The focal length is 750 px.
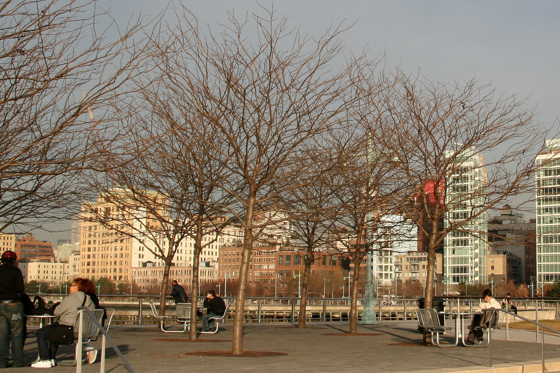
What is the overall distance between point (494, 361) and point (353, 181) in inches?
292

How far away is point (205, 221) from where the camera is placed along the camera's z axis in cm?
1955

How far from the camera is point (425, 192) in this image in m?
19.0

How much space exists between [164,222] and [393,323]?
1227 centimetres

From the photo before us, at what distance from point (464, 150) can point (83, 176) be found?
377 inches

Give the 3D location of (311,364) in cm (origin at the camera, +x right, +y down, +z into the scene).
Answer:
(51, 282, 1203)

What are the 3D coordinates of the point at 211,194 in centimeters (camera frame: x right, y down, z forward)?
(-167, 19, 1878)

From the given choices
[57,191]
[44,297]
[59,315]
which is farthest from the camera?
[44,297]

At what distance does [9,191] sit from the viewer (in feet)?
58.0

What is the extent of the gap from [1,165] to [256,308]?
2674 cm

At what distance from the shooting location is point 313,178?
1468 centimetres

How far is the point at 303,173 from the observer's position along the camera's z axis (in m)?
16.2

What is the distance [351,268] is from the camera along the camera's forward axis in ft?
80.8

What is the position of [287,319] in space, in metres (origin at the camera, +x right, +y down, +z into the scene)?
(0.44, 6.89, 39.52)

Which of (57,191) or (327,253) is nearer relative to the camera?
(57,191)

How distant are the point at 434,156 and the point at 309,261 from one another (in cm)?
554

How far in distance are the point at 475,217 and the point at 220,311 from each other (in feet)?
22.3

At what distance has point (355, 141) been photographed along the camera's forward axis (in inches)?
803

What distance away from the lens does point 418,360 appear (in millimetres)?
12872

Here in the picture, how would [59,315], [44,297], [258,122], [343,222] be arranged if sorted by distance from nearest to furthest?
[59,315] < [258,122] < [343,222] < [44,297]

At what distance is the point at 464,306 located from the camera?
26.1 metres

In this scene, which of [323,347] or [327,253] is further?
[327,253]

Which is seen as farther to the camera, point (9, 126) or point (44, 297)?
point (44, 297)
